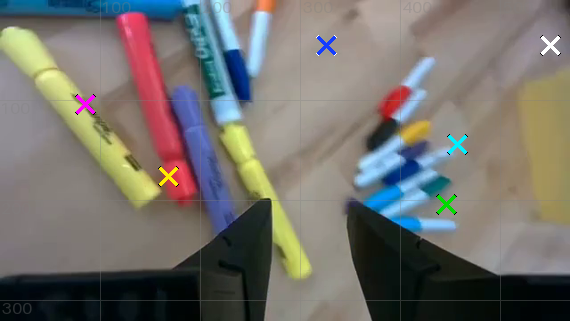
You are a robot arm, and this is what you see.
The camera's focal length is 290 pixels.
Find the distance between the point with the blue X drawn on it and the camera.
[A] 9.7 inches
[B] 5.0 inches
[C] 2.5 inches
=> A
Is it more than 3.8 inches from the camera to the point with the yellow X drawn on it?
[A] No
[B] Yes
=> B
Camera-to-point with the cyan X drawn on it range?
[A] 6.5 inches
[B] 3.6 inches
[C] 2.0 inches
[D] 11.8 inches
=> D
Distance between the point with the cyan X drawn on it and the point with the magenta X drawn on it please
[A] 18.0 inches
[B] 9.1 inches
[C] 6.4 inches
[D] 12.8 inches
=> D
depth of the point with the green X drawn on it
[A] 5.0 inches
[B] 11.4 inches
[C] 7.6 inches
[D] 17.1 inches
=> B
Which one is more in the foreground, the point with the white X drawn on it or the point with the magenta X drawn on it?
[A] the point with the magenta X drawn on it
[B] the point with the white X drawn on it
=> A
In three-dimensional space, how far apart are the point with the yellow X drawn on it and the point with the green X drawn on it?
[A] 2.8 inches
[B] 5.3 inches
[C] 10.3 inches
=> C
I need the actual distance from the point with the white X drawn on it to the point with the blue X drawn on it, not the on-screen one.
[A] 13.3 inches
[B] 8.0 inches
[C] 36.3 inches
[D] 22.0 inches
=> A
